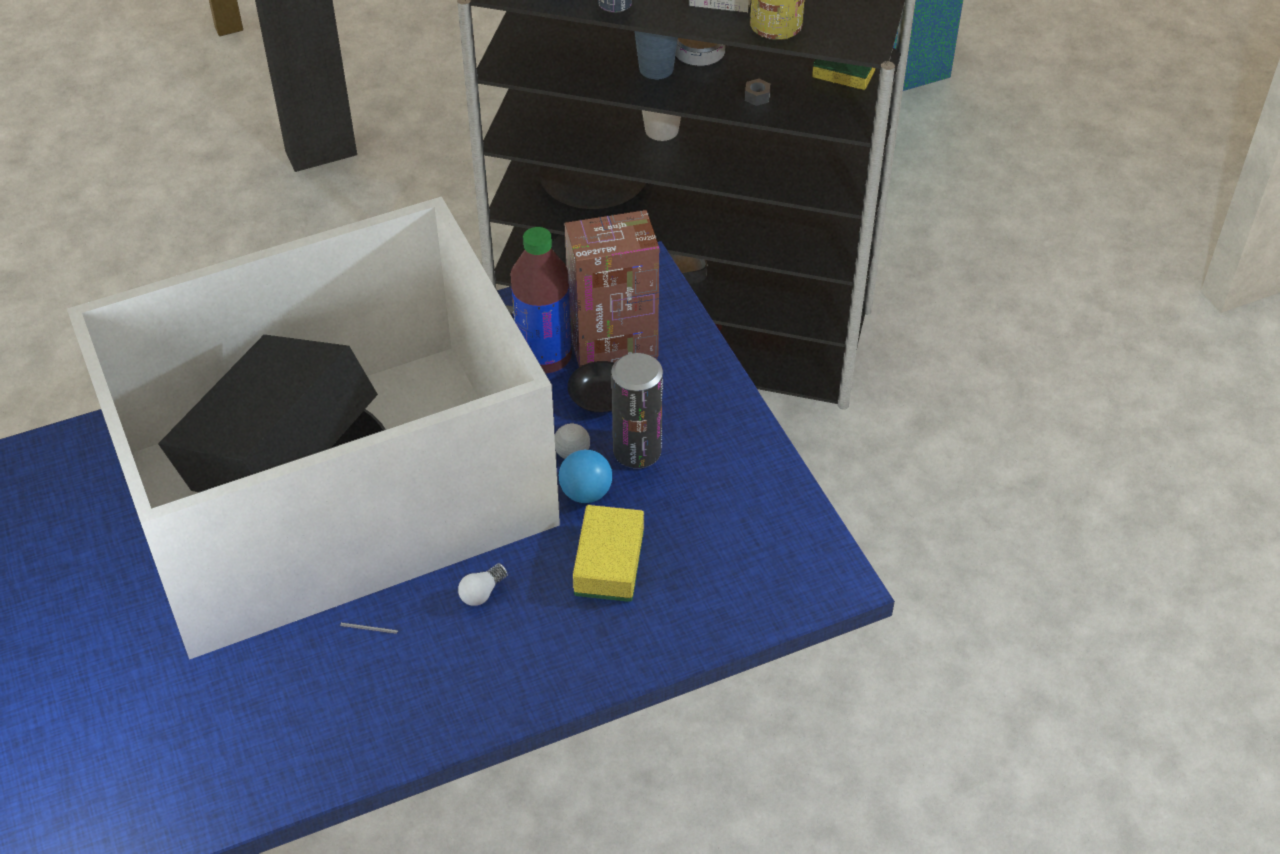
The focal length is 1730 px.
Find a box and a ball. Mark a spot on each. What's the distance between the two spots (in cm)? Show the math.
Box: at (613, 286), depth ≈ 188.6 cm
Ball: at (585, 476), depth ≈ 181.0 cm
Offset across the image ≈ 20.7 cm
Depth offset = 188.6 - 181.0 = 7.6 cm
Distance = sqrt(offset across the image^2 + depth offset^2) = sqrt(20.7^2 + 7.6^2) = 22.1 cm
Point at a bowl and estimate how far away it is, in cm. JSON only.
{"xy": [592, 386], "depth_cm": 195.6}
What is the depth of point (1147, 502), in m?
3.015
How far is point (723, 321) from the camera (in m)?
3.084
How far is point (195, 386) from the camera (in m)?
1.866
